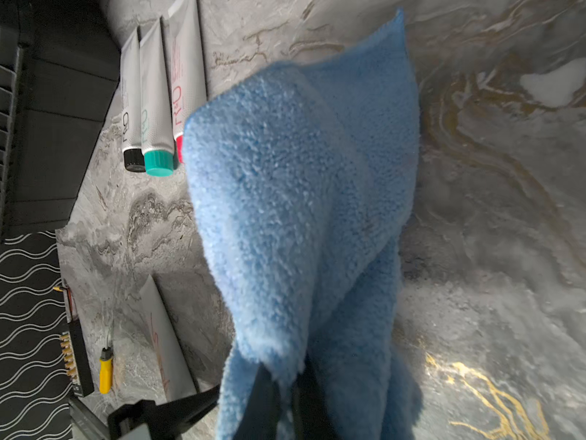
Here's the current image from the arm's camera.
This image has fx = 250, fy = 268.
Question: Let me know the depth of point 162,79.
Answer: Close to 27.0 centimeters.

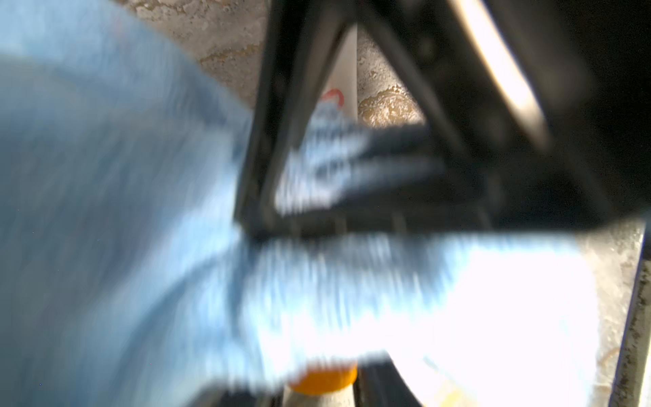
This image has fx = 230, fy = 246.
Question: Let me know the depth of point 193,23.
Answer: Close to 11.0 centimeters.

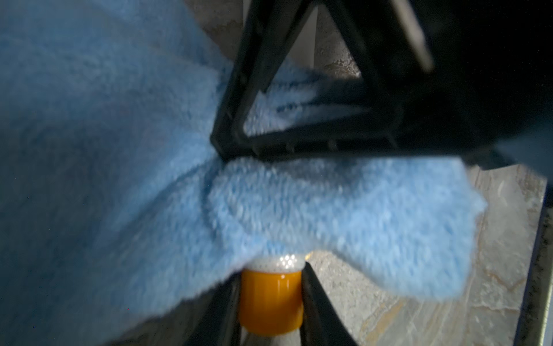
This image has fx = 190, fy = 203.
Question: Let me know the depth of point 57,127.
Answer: Close to 6.6 centimeters.

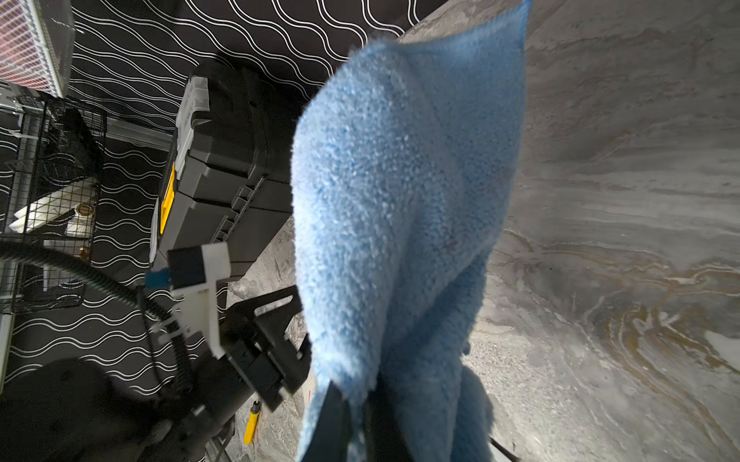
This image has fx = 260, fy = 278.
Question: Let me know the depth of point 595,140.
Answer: Close to 18.5 centimeters.

